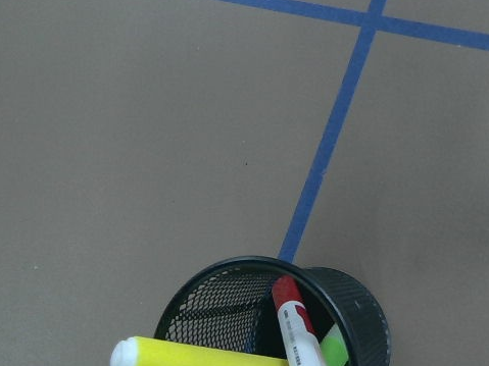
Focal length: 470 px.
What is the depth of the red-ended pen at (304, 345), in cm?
19.4
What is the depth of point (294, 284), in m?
0.246
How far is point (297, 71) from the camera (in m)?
0.314
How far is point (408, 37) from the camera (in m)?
0.295
